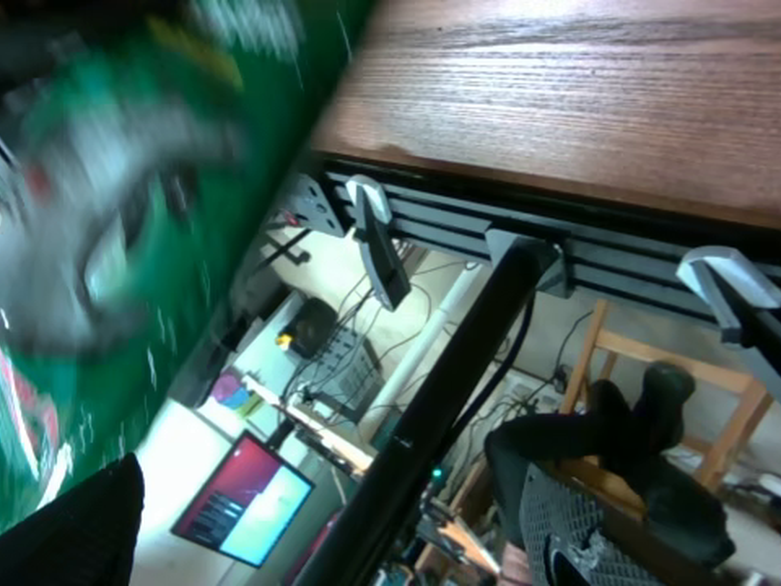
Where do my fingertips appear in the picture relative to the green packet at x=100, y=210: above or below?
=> below
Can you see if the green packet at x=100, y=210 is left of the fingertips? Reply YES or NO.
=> YES
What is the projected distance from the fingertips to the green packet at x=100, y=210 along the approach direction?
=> 7.7 centimeters
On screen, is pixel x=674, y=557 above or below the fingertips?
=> below
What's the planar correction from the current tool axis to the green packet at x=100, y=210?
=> left: 6.8 centimeters, up: 2.9 centimeters
